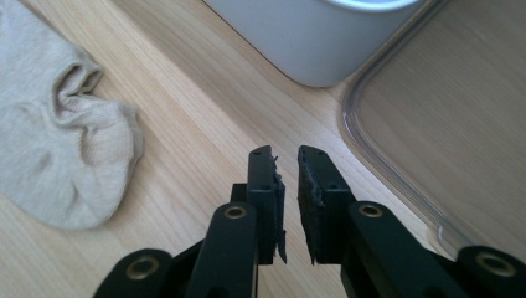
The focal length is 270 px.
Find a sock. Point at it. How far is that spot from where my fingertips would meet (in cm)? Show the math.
Where the fingertips would meet: at (283, 164), depth: about 11.2 cm
Sock: at (58, 149), depth: about 15.6 cm
Forward = object depth - fingertip depth = 15.6 - 11.2 = 4.4 cm
Right of the fingertips: about -12.8 cm
Down from the fingertips: about -0.6 cm
Total distance = sqrt(forward^2 + right^2 + down^2) = sqrt(4.4^2 + (-12.8)^2 + (-0.6)^2) = 13.5 cm
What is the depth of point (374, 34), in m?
0.11
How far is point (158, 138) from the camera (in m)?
0.16
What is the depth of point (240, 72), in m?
0.17
